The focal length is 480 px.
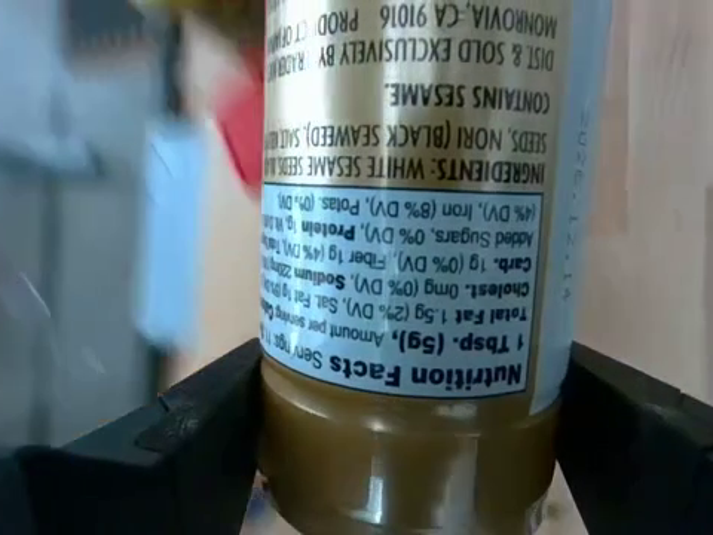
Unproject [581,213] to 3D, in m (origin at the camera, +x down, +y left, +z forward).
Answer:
(-0.009, -0.036, 0.076)

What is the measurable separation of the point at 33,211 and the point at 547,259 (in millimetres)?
1969

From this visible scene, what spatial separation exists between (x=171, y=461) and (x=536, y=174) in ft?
0.201

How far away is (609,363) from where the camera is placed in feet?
0.279

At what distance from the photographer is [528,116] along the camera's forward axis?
0.067m

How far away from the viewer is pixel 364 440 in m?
0.069

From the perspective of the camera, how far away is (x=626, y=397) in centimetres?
7.1

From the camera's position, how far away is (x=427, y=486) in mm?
68

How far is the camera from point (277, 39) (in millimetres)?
77

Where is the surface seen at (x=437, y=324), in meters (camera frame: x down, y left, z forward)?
(0.008, -0.011, 0.067)

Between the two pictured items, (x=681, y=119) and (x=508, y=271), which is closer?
(x=508, y=271)

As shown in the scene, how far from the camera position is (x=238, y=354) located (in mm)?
91

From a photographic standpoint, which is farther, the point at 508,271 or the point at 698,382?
the point at 698,382

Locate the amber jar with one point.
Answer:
(403, 223)

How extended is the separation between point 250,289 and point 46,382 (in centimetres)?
155.5

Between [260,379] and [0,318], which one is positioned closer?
[260,379]

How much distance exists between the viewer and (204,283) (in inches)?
16.48

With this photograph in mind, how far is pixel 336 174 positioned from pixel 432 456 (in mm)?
42
